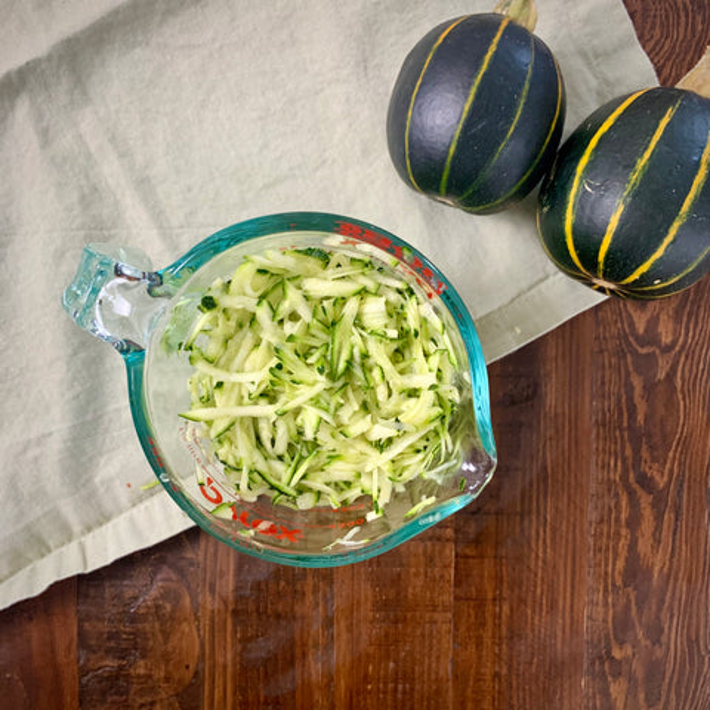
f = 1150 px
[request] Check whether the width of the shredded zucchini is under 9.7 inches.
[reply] Yep
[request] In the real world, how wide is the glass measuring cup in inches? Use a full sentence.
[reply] The real width of the glass measuring cup is roughly 6 inches.
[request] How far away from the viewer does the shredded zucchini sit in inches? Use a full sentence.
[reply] The distance from the camera to the shredded zucchini is 19 inches.
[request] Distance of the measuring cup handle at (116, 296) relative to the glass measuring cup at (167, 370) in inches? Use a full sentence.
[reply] The Euclidean distance from the glass measuring cup at (167, 370) to the measuring cup handle at (116, 296) measures 2 inches.
